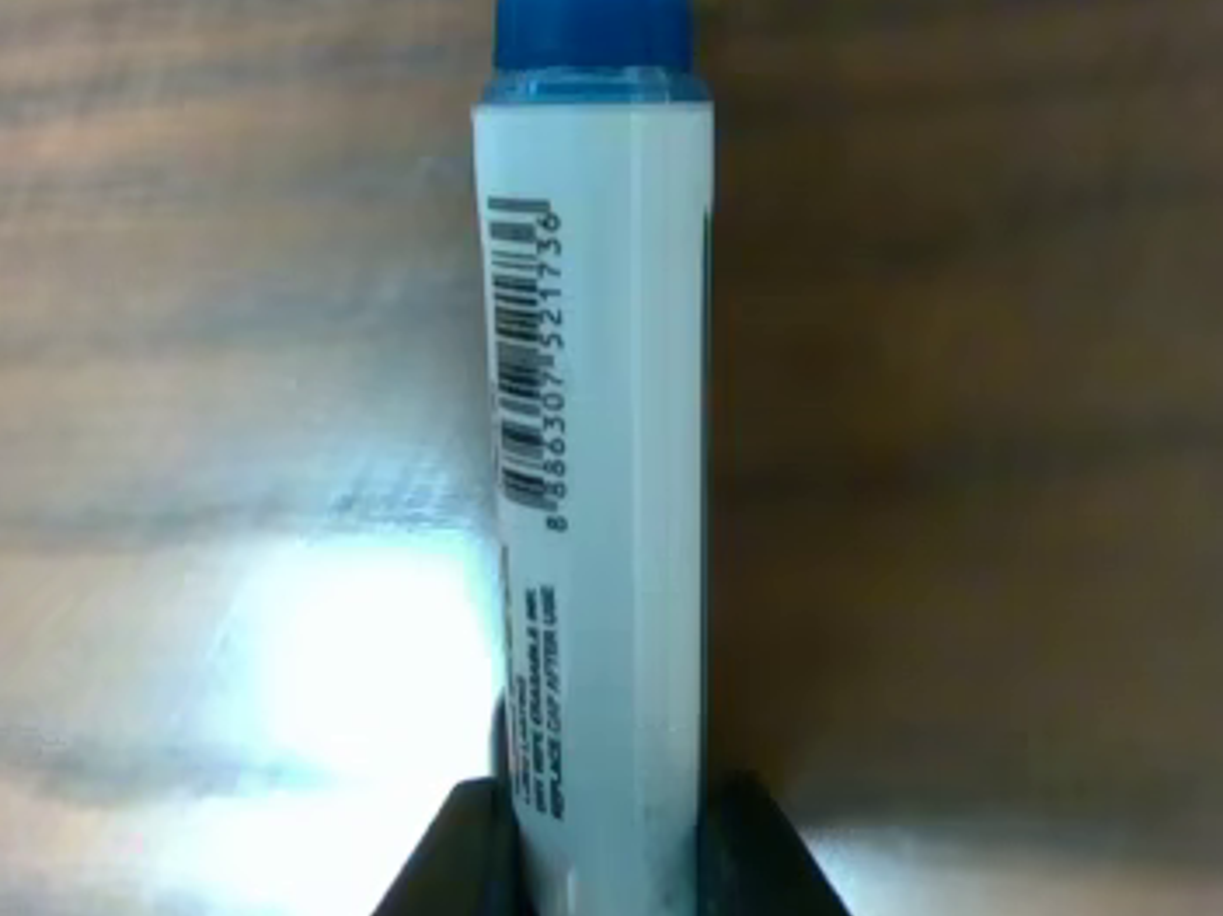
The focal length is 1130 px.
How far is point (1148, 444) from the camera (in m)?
0.084
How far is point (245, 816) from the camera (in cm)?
10.5
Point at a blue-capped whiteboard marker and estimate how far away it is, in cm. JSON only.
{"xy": [597, 120], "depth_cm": 6.8}
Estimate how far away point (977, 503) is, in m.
0.087
